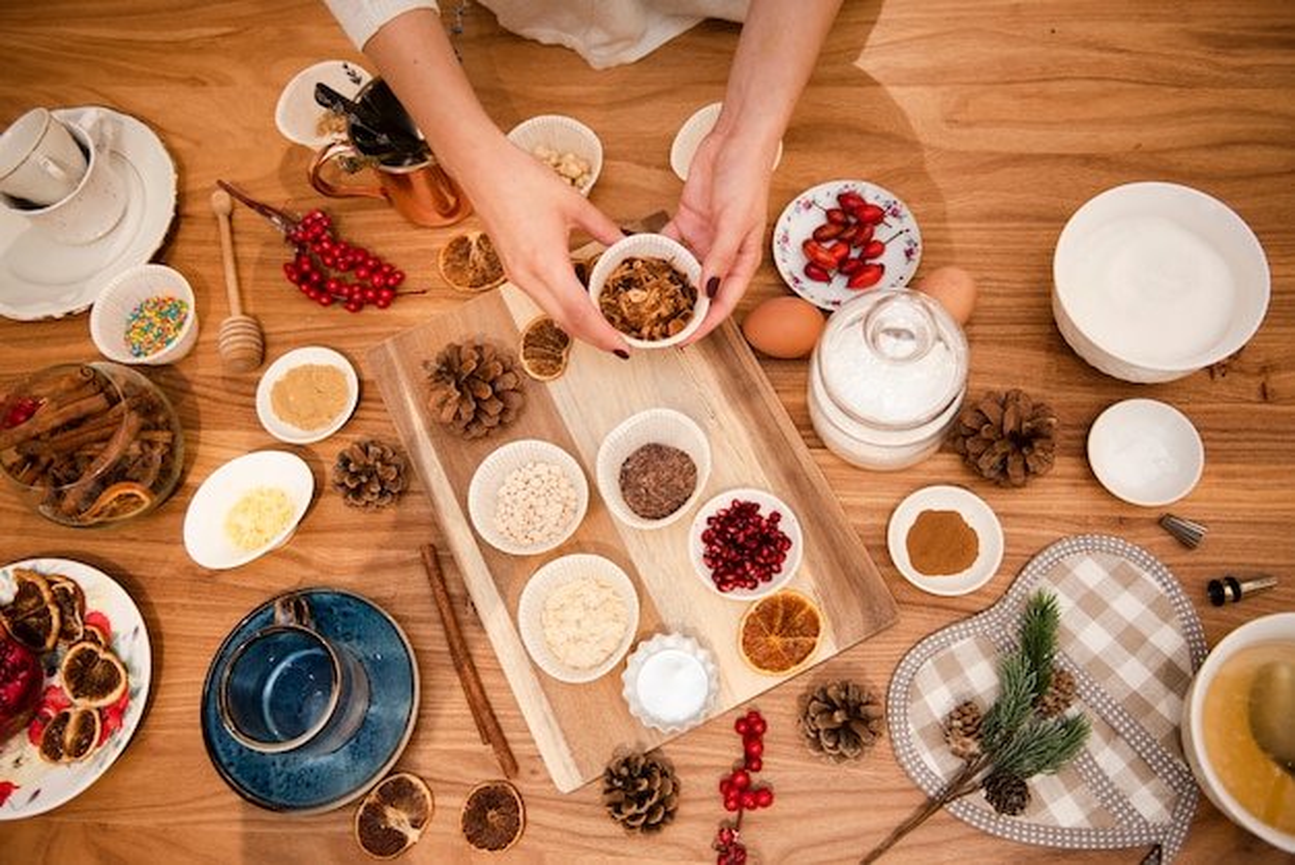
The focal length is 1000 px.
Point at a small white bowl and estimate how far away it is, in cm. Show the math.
Location: (1157, 282)
Edge pixels: (1053, 284), (1267, 280)
Apparent span = sqrt((1267 - 1053)^2 + (284 - 280)^2) = 214 px
Physical span ≈ 14.4 cm
Depth = focal length * physical span / apparent span = 1000 * 14.4 / 214 = 67.3 cm
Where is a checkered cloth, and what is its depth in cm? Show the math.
Location: (1116, 696)
Edge pixels: (987, 828), (1157, 563)
Apparent span = sqrt((1157 - 987)^2 + (828 - 563)^2) = 315 px
Physical span ≈ 20.1 cm
Depth = focal length * physical span / apparent span = 1000 * 20.1 / 315 = 63.8 cm
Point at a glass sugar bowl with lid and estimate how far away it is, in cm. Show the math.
Location: (888, 379)
Edge pixels: (861, 466), (913, 292)
Apparent span = sqrt((913 - 861)^2 + (466 - 292)^2) = 182 px
Physical span ≈ 11.5 cm
Depth = focal length * physical span / apparent span = 1000 * 11.5 / 182 = 63.2 cm
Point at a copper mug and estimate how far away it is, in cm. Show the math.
Location: (389, 168)
Edge pixels: (346, 135), (462, 218)
Apparent span = sqrt((462 - 346)^2 + (218 - 135)^2) = 143 px
Physical span ≈ 10.3 cm
Depth = focal length * physical span / apparent span = 1000 * 10.3 / 143 = 72.0 cm
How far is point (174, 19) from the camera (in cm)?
88.3
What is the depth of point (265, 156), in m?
0.83
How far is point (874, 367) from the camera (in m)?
0.63
